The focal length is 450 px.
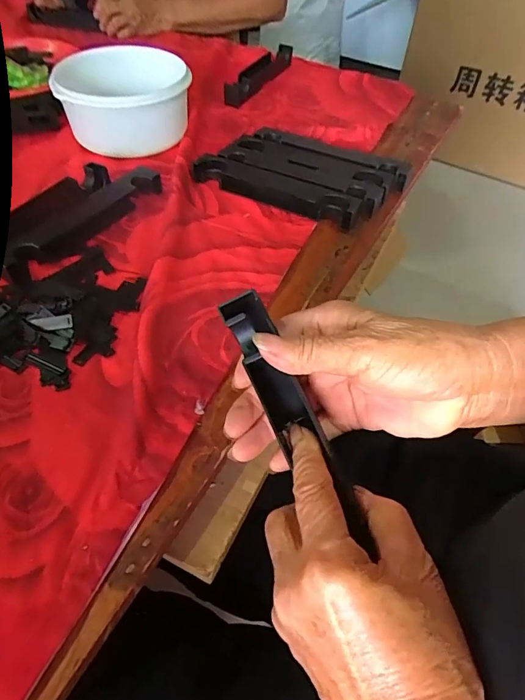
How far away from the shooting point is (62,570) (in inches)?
10.59

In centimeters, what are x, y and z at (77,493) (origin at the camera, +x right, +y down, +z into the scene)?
(-12.2, 9.4, 29.8)

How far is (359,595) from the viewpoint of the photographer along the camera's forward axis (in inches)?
7.23

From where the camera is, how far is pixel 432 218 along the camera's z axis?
54.17 inches

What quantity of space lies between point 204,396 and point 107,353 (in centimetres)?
9.2

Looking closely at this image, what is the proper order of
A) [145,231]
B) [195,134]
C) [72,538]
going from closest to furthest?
1. [72,538]
2. [145,231]
3. [195,134]

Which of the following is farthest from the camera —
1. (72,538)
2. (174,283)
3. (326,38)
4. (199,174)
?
(326,38)

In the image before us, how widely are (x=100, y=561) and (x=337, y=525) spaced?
15.5 centimetres

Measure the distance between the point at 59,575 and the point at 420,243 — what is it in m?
1.36

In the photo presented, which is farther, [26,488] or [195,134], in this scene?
[195,134]

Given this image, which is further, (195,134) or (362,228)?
(195,134)

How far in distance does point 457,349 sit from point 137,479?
215mm

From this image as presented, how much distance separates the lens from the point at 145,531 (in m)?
0.29

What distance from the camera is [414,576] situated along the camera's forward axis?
20.7 cm

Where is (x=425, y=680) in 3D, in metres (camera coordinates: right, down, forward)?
(0.062, 0.126, 0.174)

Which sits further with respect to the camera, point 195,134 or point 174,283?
point 195,134

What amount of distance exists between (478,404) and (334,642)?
5.40 inches

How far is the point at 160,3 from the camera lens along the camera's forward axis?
2.752 feet

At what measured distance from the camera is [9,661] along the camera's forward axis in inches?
9.51

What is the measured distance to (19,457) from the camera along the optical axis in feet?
1.04

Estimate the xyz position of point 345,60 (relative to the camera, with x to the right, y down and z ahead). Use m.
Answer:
(0.337, -1.180, 1.845)

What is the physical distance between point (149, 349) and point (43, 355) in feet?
0.29

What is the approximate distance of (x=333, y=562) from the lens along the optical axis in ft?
0.62
